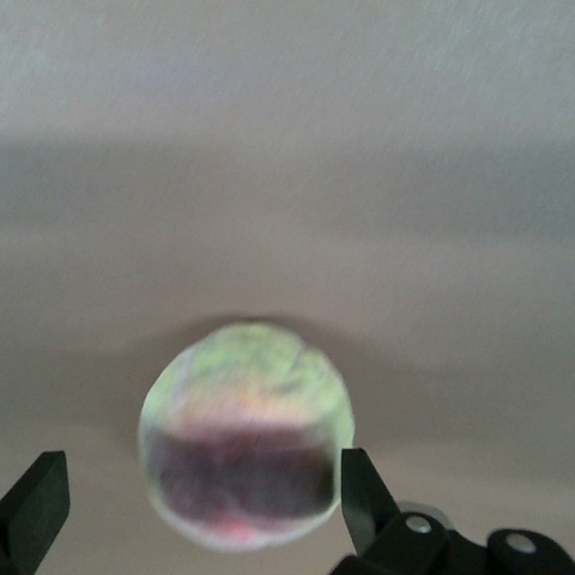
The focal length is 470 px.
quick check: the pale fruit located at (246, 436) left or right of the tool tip right
